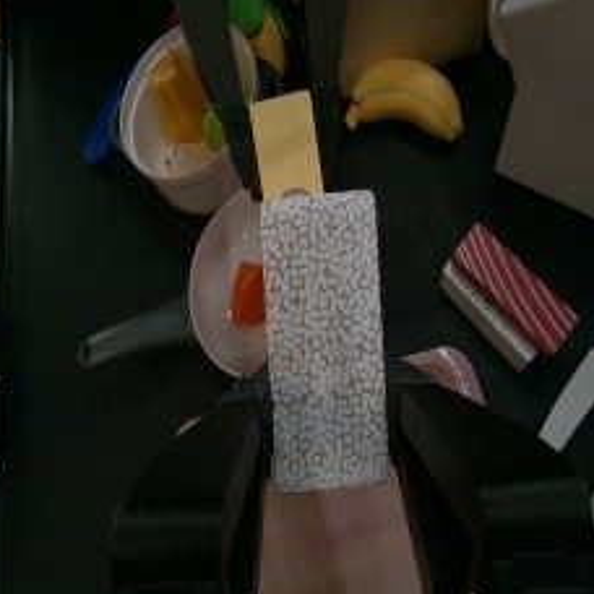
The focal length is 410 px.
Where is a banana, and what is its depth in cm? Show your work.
Position in the image: (412, 92)
Opposite edges: (353, 90), (456, 102)
Size in the image = √((456 - 353)² + (102 - 90)²) = 104 px
Physical size ≈ 8.5 cm
Depth = focal length · physical size / size in the image = 410 · 8.5 / 104 = 33.5 cm
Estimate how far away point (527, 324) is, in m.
0.25
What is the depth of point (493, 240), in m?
0.27
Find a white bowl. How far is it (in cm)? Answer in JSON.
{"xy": [201, 191], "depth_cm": 35.0}
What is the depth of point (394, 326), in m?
0.30
